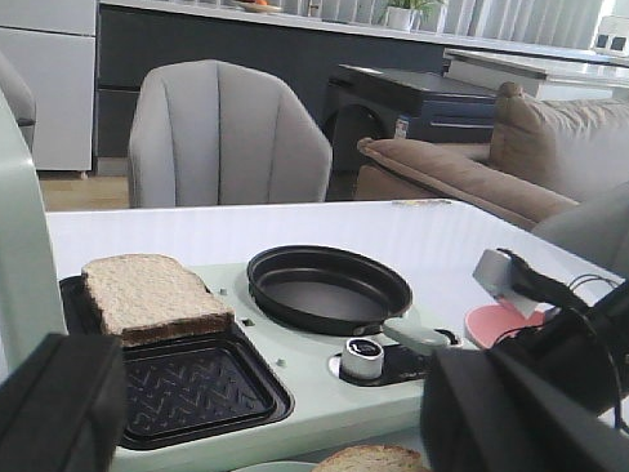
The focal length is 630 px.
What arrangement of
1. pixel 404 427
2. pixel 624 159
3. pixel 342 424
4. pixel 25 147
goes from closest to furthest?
pixel 25 147 → pixel 342 424 → pixel 404 427 → pixel 624 159

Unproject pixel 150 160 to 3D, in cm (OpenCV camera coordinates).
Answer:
(-35.0, -16.1, 133.0)

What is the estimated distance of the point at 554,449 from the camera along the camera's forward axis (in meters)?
0.08

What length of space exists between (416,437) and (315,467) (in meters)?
0.12

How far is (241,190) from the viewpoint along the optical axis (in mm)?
1520

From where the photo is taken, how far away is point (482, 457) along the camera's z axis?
0.280 feet

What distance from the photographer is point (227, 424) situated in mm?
431

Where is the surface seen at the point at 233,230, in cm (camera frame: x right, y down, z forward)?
(-11.9, -0.9, 92.9)

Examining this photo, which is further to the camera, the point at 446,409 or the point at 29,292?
the point at 29,292

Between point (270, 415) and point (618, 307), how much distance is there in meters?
0.24

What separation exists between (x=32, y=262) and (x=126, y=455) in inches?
5.92

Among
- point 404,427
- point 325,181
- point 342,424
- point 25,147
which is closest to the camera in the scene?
point 25,147

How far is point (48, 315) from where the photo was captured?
319mm

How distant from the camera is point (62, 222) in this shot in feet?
2.79

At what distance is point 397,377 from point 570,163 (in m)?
1.82

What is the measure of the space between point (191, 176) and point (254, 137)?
0.586ft

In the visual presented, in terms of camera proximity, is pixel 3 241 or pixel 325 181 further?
pixel 325 181

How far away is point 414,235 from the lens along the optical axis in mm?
1031

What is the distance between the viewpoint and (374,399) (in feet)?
1.60

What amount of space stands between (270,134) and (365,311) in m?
0.95

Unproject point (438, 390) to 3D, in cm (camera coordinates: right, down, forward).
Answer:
(2.0, 2.5, 10.4)

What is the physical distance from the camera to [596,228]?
1.09m

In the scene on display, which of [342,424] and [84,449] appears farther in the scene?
[342,424]
